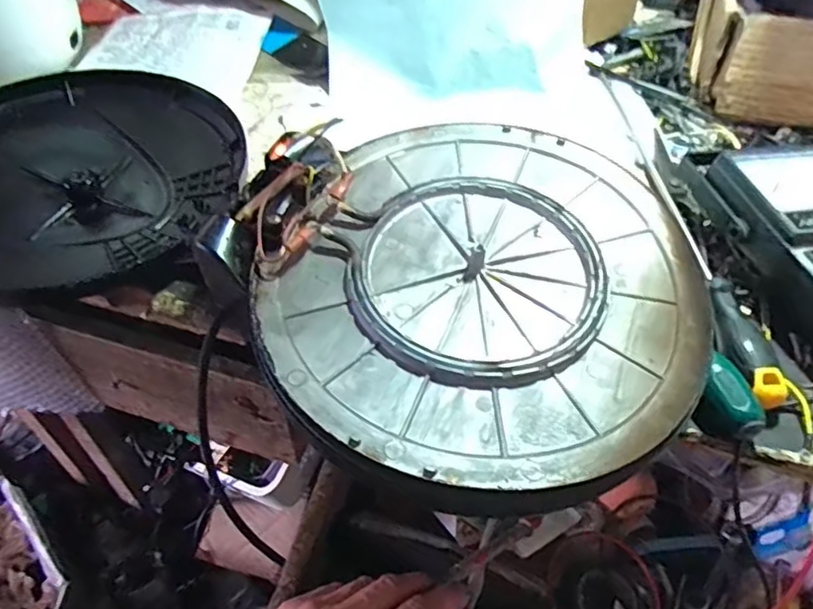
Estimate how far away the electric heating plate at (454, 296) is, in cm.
37.3
